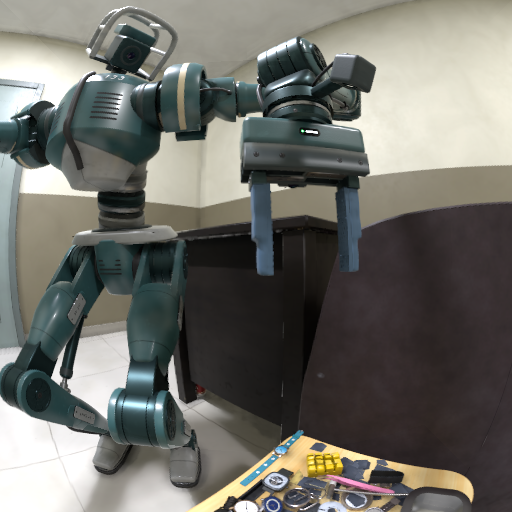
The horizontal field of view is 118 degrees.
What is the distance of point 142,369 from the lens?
0.364 metres

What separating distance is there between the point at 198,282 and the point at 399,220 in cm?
70.9

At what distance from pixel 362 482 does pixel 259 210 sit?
0.462m

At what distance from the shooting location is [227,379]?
80.7 centimetres

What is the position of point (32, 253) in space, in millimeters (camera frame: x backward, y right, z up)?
(-1329, -1664, 19)

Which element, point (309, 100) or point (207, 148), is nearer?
point (309, 100)

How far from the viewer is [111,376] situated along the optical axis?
1.103 meters

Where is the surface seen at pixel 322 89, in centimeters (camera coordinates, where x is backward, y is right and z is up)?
(-16.6, 5.4, 13.5)

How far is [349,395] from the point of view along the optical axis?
0.413 m

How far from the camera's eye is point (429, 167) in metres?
1.179

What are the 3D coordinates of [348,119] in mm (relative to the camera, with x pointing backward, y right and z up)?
(-444, 194, 287)

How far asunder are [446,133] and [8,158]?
2.997m

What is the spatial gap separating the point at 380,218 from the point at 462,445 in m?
1.363

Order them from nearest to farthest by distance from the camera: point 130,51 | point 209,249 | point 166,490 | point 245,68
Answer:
point 130,51
point 166,490
point 209,249
point 245,68

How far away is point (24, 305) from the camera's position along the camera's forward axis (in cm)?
125.9

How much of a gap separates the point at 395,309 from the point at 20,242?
2.164m

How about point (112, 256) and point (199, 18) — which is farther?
point (199, 18)

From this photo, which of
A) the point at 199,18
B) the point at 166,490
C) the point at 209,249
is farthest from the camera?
the point at 199,18

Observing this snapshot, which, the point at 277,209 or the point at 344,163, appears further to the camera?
the point at 277,209

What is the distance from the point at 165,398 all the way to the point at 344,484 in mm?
330

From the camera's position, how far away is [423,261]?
0.334 metres

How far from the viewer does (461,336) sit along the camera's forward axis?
28.6 centimetres

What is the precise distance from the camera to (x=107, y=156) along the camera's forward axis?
401 millimetres
